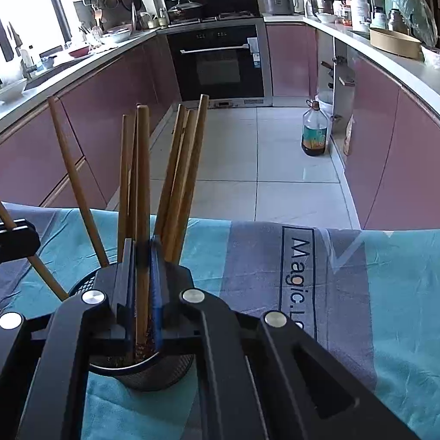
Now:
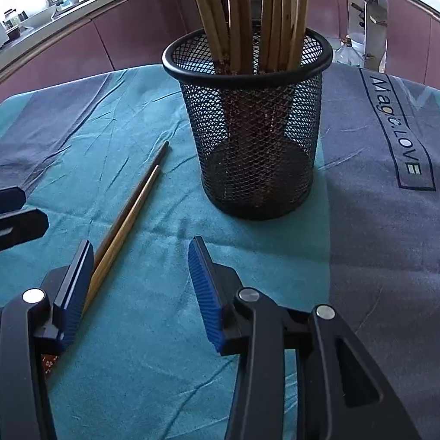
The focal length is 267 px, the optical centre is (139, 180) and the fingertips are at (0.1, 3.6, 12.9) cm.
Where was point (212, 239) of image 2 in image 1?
[108, 399]
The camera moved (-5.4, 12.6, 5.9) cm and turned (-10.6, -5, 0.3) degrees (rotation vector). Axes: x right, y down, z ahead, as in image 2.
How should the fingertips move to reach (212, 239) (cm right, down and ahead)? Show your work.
Match in image 1: (108, 399)
Lens distortion: too large to triangulate
Depth: about 15.6 cm
Right of the camera: about 4.4 cm
Down from the camera: about 3.6 cm
Offset = (right, down, depth) - fingertips = (4.4, 3.6, 15.6) - (0.1, 3.6, 12.9) = (4.3, 0.0, 2.7) cm
If I closed now, would that point be between the fingertips? no
